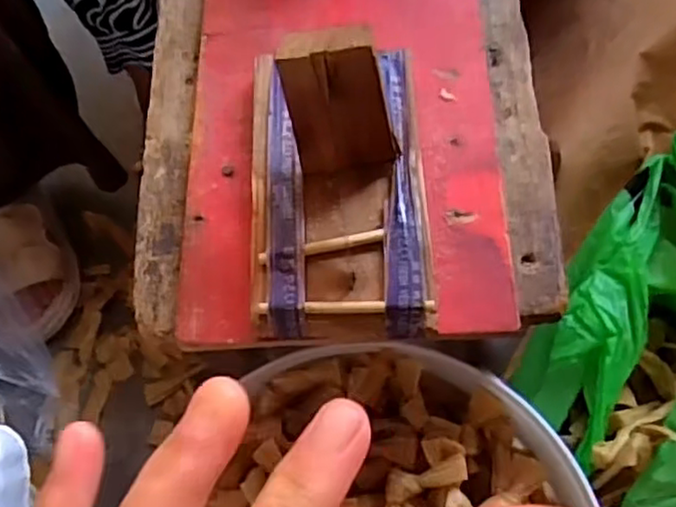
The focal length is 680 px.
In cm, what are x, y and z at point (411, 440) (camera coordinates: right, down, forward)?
(5.0, 12.7, 46.0)

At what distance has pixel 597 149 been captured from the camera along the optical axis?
612mm

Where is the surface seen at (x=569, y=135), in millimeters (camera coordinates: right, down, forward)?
(210, -107, 618)

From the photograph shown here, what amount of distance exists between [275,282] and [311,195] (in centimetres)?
4.9

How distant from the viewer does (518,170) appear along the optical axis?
371 millimetres

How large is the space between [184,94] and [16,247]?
17.58 inches

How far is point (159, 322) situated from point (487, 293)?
0.17 metres

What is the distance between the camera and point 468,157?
36.3 centimetres

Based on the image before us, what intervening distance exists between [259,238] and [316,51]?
9.5 centimetres

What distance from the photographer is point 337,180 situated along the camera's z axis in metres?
0.34

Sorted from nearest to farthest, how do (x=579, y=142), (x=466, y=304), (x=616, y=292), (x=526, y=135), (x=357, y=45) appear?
1. (x=357, y=45)
2. (x=466, y=304)
3. (x=526, y=135)
4. (x=616, y=292)
5. (x=579, y=142)

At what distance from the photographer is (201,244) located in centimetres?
35.6

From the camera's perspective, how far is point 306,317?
1.037 ft

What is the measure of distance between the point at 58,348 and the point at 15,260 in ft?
0.36

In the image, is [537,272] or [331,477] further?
[537,272]

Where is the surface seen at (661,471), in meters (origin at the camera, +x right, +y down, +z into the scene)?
(0.245, 0.165, 0.515)

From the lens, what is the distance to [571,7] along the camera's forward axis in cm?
70.9

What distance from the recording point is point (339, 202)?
0.34 metres

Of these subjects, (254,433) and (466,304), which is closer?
(466,304)

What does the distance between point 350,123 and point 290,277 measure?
7.8 centimetres

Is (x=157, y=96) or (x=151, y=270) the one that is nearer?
(x=151, y=270)

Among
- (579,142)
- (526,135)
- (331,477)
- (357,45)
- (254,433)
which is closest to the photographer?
(331,477)

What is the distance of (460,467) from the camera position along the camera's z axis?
0.43 m
